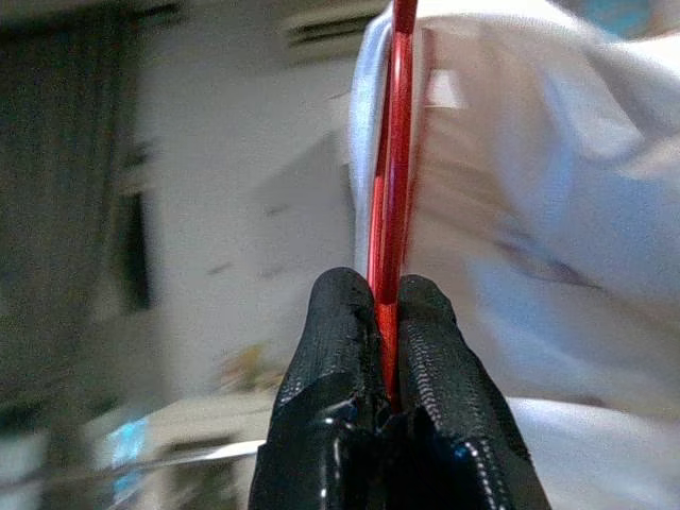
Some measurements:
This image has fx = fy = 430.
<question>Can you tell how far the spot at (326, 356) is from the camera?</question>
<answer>Looks like 6.4 cm.</answer>
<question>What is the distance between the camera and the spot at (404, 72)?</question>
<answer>Estimated at 8.6 cm.</answer>
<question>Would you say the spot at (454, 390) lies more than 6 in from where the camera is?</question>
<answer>No.</answer>
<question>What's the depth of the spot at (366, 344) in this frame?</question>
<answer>Maybe 6.6 cm.</answer>
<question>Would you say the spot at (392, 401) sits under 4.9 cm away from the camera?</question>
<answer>No.</answer>
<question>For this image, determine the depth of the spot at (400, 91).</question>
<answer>Roughly 8.4 cm.</answer>
